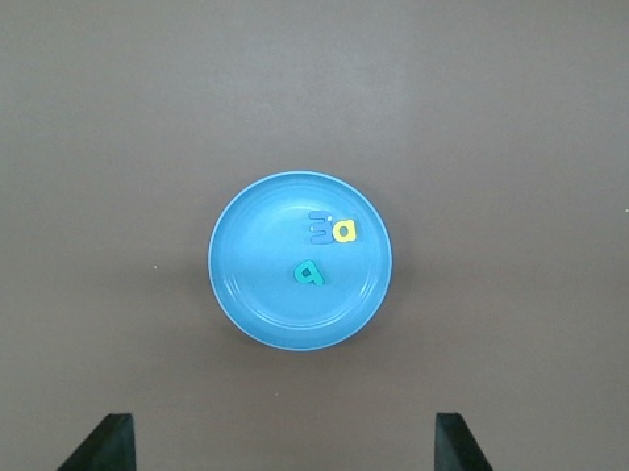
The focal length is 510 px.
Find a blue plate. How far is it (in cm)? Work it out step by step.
Position in the image: (301, 259)
Endpoints: (208, 261), (391, 261)
Span in the image = 391 - 208 = 183 px
Physical span ~ 19.8 cm
Distance from the camera = focal length * physical span / span in the image = 510 * 19.8 / 183 = 55.2 cm
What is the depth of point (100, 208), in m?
0.562
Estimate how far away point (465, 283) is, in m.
0.585
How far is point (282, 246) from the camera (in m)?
0.567
